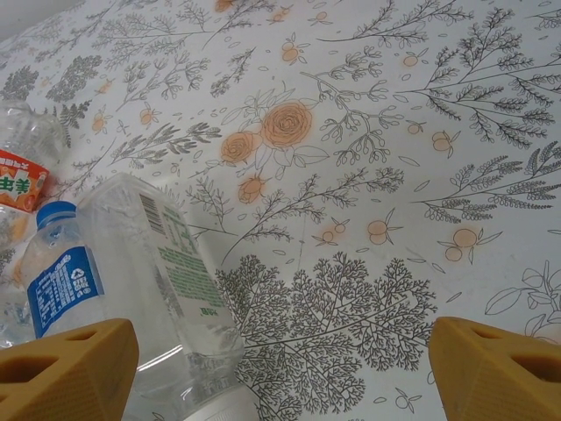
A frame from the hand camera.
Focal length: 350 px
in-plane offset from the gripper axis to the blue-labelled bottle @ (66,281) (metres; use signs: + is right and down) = (-0.127, 0.055)
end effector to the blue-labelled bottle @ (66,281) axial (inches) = 3.7
